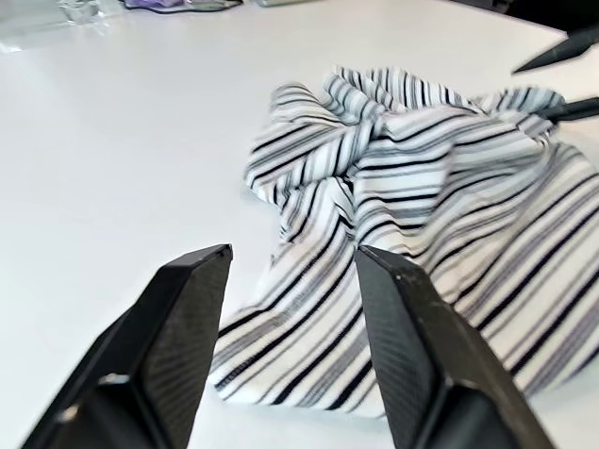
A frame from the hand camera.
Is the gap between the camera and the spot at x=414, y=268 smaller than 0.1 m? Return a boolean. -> True
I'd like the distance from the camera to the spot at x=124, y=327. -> 0.057 m.
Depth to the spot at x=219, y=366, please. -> 0.129 m.
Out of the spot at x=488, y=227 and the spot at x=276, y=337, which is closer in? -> The spot at x=276, y=337.
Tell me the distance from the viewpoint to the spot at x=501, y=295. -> 0.154 m.
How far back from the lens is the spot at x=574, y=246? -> 0.167 m.
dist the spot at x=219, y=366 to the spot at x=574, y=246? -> 0.211 m.
